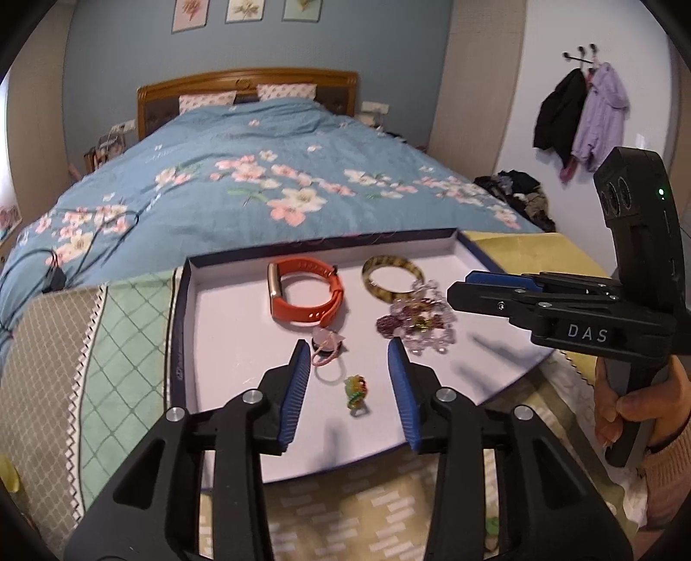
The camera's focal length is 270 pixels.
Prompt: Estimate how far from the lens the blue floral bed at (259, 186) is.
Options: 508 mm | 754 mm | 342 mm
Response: 508 mm

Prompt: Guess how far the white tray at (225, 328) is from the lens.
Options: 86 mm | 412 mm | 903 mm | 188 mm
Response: 188 mm

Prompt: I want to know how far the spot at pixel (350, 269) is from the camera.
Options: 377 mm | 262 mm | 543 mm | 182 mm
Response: 262 mm

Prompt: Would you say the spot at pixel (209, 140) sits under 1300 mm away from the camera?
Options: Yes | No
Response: Yes

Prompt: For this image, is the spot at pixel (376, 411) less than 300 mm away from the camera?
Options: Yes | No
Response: Yes

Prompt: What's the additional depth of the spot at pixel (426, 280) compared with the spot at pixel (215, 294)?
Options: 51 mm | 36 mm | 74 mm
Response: 51 mm

